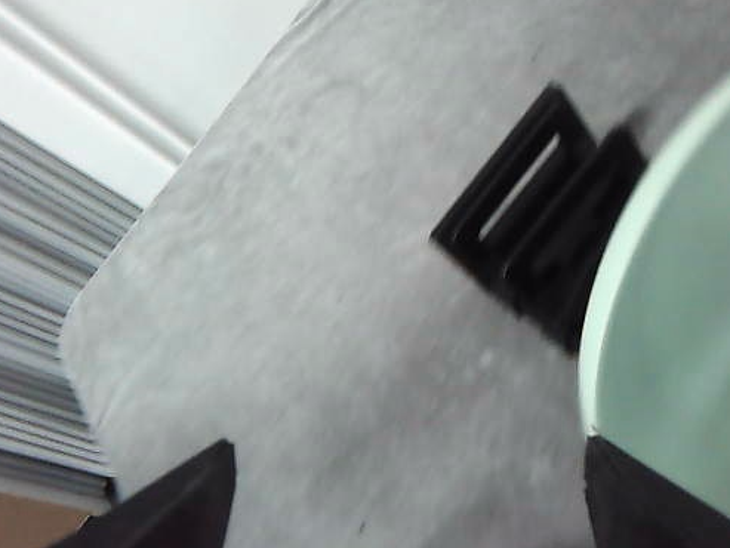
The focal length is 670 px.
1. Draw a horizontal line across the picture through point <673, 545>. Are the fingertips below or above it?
above
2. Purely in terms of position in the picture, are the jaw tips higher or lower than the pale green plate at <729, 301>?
lower
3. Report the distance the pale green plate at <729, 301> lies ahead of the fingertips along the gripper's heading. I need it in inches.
5.8 in
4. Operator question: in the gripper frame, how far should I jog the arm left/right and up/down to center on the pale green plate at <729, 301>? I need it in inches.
5.1 in right; 1.0 in down
